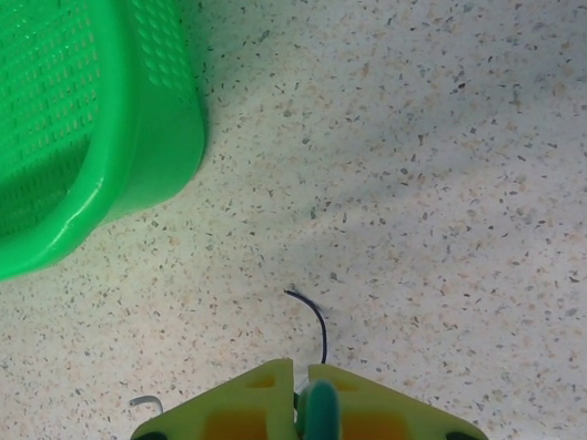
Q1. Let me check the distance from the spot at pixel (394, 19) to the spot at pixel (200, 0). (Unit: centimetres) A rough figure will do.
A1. 11

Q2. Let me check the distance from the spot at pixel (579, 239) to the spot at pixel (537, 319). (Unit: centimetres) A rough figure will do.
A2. 4

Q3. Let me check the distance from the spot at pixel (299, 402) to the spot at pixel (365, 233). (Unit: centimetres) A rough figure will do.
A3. 14

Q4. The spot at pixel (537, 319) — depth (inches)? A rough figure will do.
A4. 7

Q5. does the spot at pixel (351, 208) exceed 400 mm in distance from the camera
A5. Nope.

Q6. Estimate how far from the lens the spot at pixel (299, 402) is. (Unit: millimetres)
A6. 72

